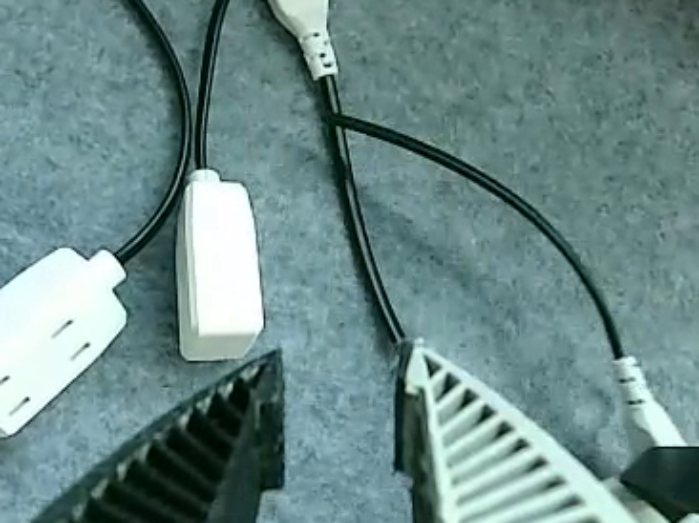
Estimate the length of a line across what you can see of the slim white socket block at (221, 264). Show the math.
Physical size ≈ 2.4 cm
Edge pixels: (175, 266), (257, 263)
Apparent size = √((257 - 175)² + (266 - 263)²) = 82 px
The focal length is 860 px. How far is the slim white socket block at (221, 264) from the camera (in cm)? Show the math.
Distance = focal length × physical size / apparent size = 860 × 2.4 / 82 = 25.2 cm
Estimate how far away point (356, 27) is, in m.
0.306
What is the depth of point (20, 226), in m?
0.264
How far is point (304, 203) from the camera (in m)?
0.289
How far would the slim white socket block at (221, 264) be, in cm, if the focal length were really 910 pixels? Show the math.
Distance = focal length × physical size / apparent size = 910 × 2.4 / 82 = 26.6 cm
